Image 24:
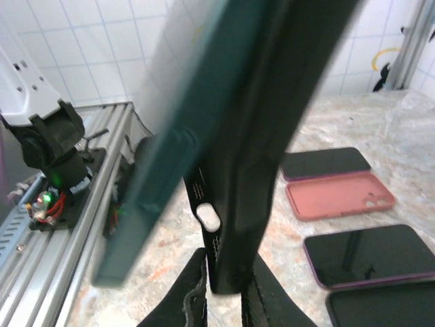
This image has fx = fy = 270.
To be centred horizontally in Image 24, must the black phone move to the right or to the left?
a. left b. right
a
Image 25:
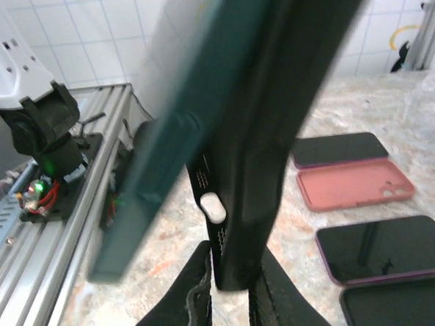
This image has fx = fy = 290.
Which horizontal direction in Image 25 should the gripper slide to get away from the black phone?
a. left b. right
a
